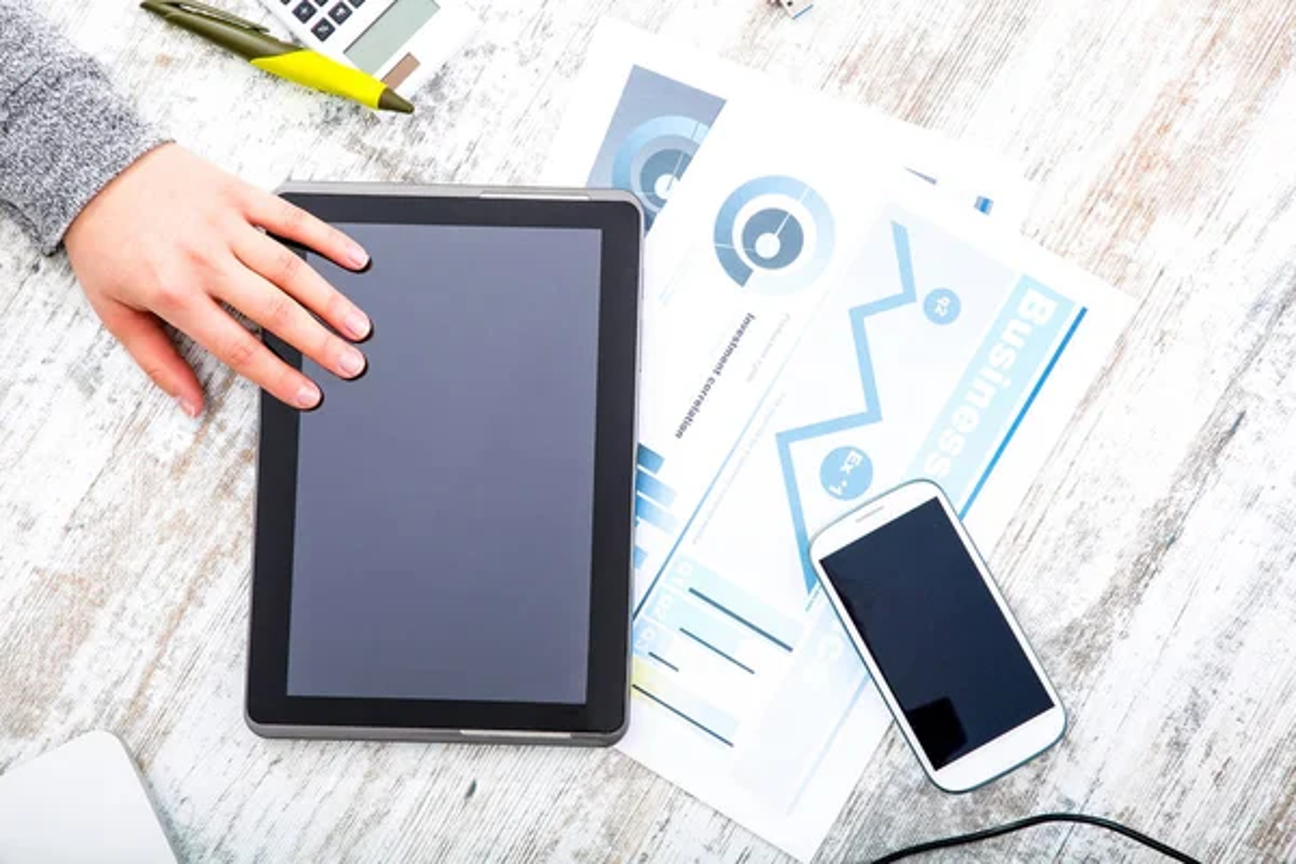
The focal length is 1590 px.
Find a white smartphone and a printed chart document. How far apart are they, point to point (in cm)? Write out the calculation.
White smartphone: at (938, 638), depth ~ 71.7 cm
Printed chart document: at (687, 100), depth ~ 73.8 cm
Difference across the image ~ 27.1 cm
Depth difference = 73.8 - 71.7 = 2.1 cm
Straight-line distance = sqrt(difference across the image**2 + depth difference**2) = sqrt(27.1**2 + 2.1**2) = 27.2 cm
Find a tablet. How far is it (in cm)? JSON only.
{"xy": [459, 478], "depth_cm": 70.1}
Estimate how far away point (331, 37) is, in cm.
73.0
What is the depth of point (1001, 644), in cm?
71.7
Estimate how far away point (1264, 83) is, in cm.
73.4
